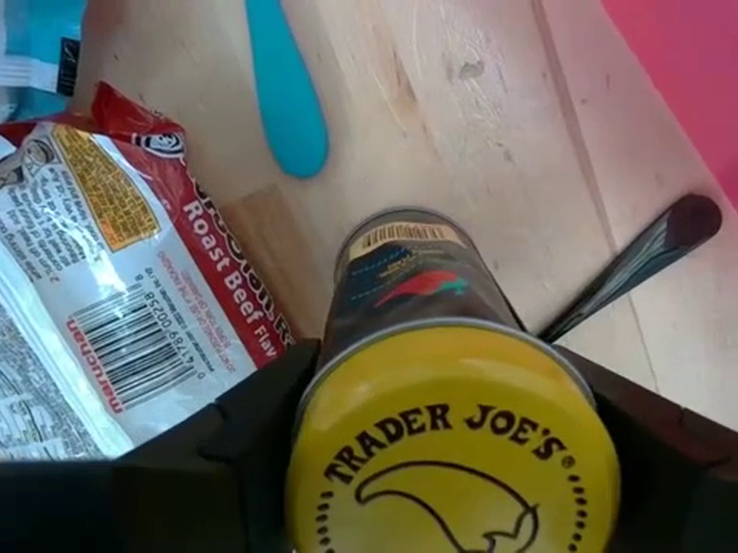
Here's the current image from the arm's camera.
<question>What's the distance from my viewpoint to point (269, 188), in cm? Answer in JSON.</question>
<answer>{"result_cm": 16.7}</answer>
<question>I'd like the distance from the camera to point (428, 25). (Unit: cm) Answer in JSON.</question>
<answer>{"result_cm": 14.8}</answer>
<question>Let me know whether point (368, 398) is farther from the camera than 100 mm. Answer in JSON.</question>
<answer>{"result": false}</answer>
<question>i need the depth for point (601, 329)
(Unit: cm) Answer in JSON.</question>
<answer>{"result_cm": 17.3}</answer>
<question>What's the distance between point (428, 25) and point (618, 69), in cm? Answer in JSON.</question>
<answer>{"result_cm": 5.9}</answer>
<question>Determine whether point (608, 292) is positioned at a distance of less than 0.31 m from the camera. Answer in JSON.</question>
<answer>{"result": true}</answer>
